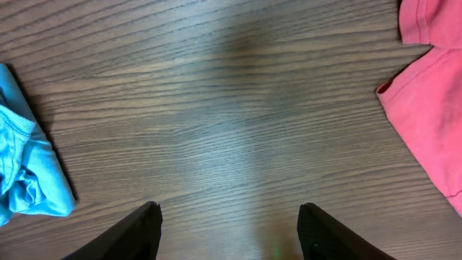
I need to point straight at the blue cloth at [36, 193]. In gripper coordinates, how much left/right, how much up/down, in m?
You'd move 0.227 m left and 0.111 m down.

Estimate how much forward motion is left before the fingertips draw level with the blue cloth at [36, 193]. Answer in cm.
The blue cloth at [36, 193] is 14.3 cm ahead.

